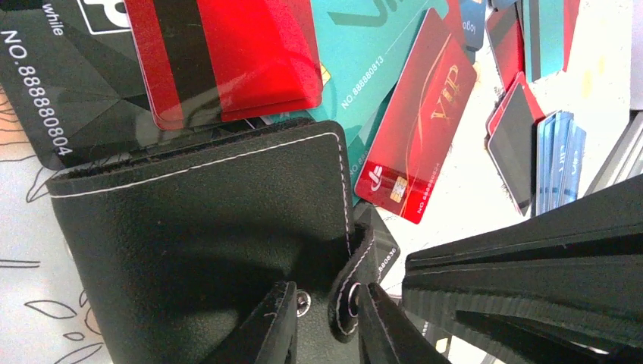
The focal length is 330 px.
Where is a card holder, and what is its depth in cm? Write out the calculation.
Position in the image: (204, 221)
Edge pixels: (87, 293), (354, 234)
Apparent span = sqrt((354 - 87)^2 + (293 - 234)^2) = 273 px
Actual span ≈ 7.2 cm
Distance from the camera = focal length * actual span / apparent span = 330 * 7.2 / 273 = 8.7 cm
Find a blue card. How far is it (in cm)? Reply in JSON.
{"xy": [469, 26], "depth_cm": 16.4}
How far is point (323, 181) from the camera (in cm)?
9.8
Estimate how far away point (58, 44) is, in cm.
7.3
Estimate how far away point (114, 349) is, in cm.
7.7
